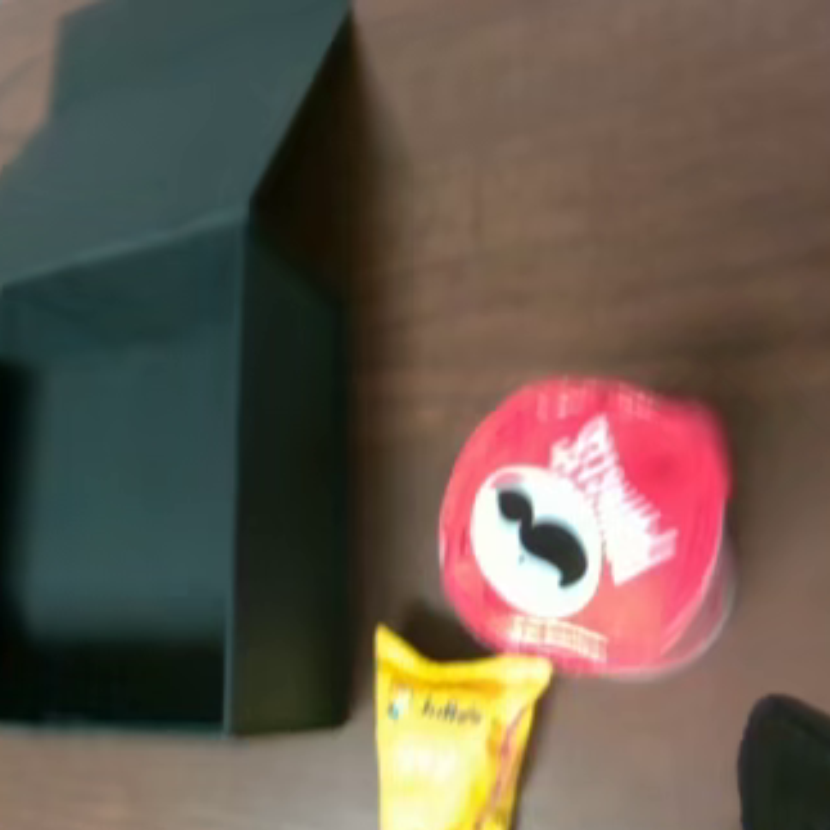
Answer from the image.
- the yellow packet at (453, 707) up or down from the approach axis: down
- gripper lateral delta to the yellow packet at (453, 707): right: 4.2 centimeters
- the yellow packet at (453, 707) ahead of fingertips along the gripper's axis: 14.5 centimeters
